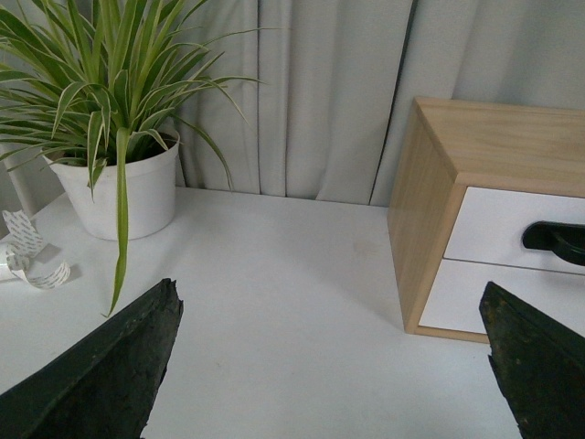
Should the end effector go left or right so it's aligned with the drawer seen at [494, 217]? right
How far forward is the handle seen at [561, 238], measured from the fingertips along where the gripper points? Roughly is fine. about 19 centimetres
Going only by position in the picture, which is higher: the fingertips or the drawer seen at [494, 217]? the drawer seen at [494, 217]
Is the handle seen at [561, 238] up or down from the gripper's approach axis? down
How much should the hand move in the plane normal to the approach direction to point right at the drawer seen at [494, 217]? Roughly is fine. right 17 centimetres, then down 9 centimetres
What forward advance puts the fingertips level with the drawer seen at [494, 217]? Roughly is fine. about 21 centimetres
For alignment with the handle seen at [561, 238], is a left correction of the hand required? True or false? false
